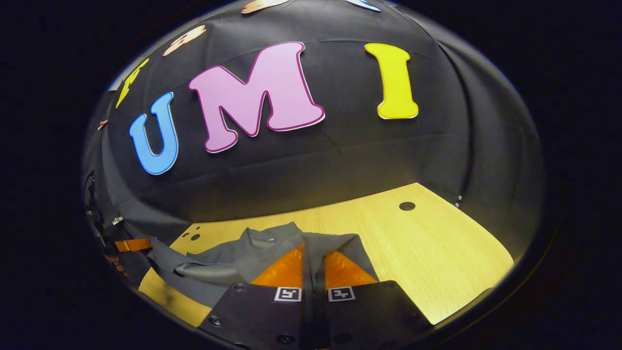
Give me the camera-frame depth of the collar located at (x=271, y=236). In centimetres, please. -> Approximately 44.9 cm.
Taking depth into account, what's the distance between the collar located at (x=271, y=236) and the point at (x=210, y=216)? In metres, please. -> Approximately 0.341 m.
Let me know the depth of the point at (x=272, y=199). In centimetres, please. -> Approximately 52.7 cm.
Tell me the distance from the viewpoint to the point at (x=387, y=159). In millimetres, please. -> Approximately 471 mm.
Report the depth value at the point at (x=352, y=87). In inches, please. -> Approximately 13.2 in.
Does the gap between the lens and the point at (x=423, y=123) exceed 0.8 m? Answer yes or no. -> No.
